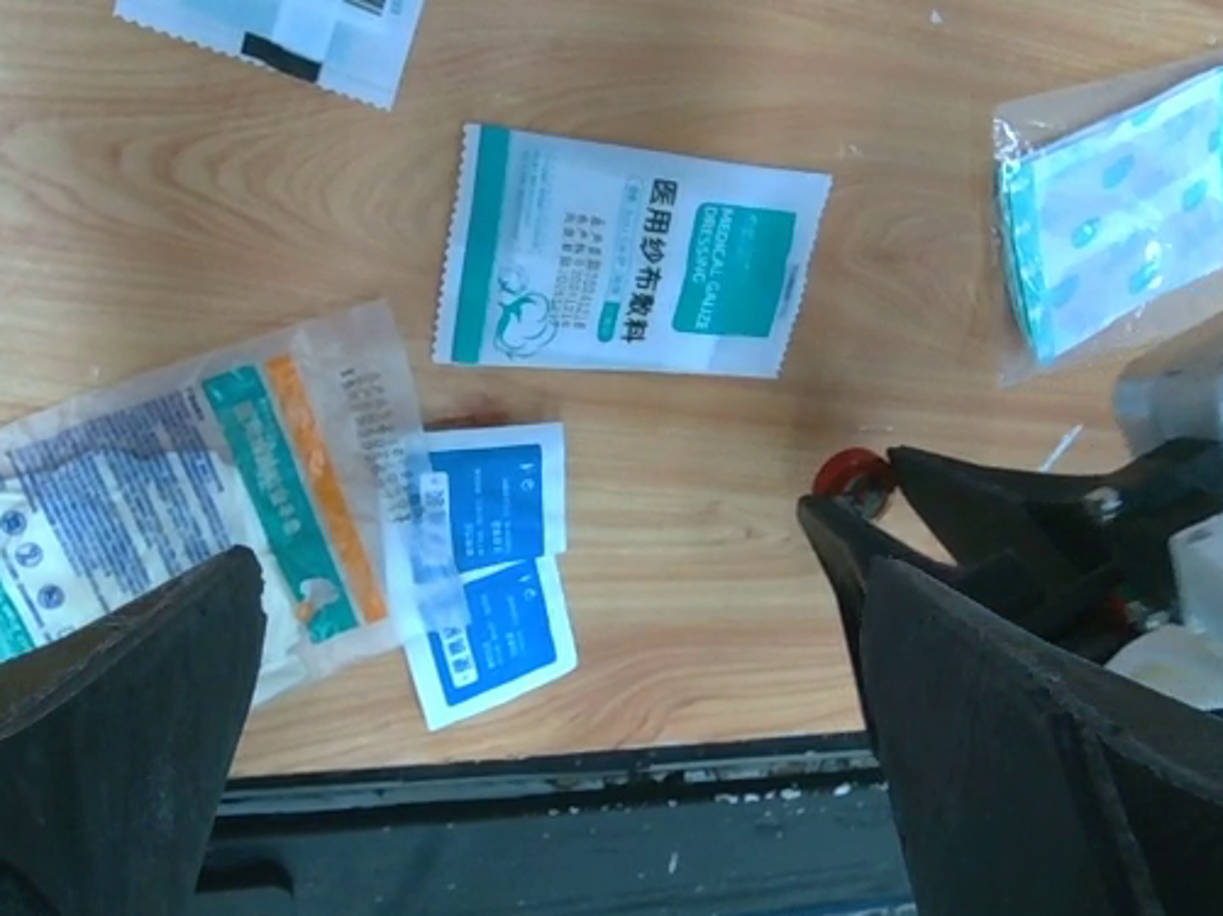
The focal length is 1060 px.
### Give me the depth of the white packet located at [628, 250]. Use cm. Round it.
I'd say 27 centimetres.

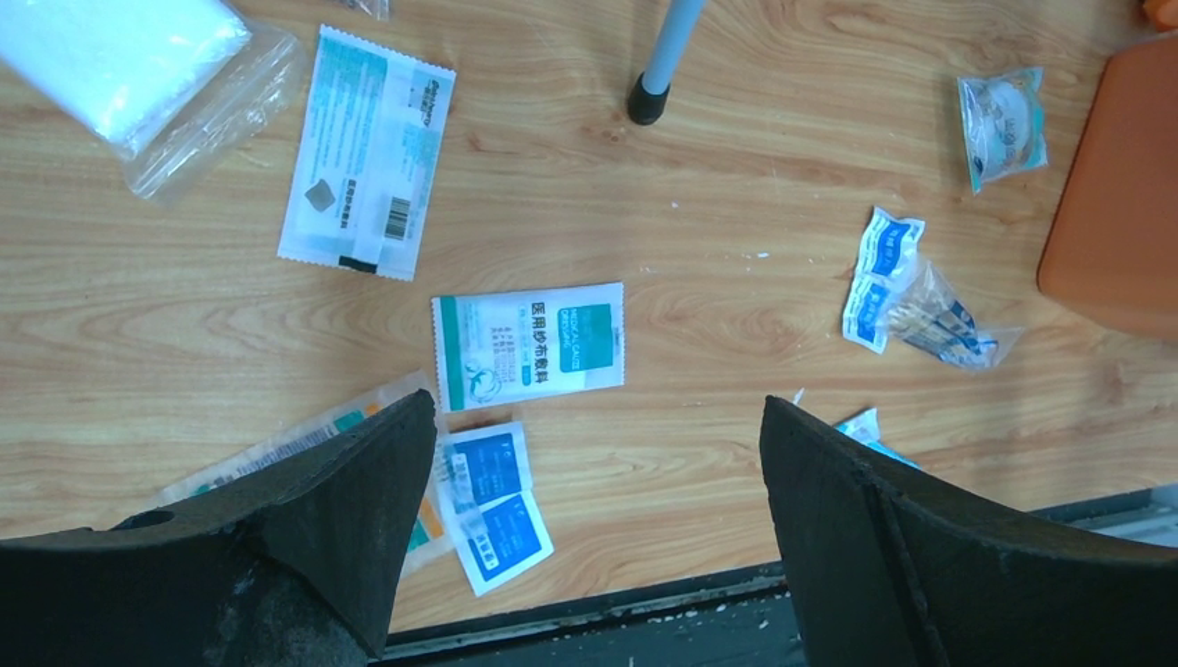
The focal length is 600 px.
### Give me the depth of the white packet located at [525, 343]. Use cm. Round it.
I'd say 32 centimetres.

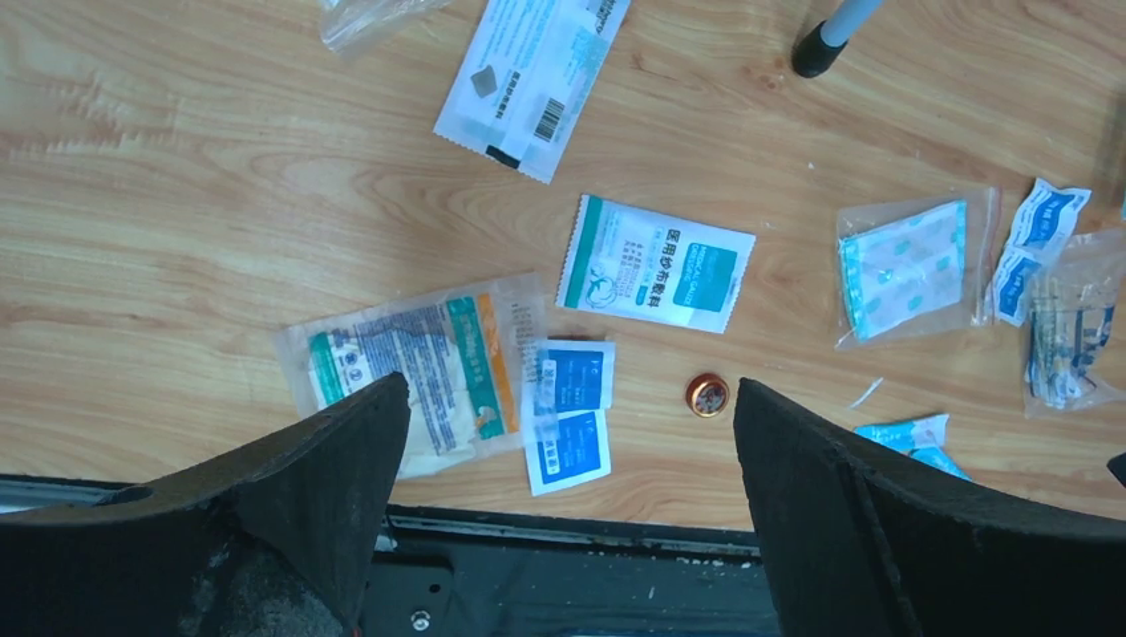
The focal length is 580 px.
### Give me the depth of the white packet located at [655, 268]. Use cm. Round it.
I'd say 31 centimetres.

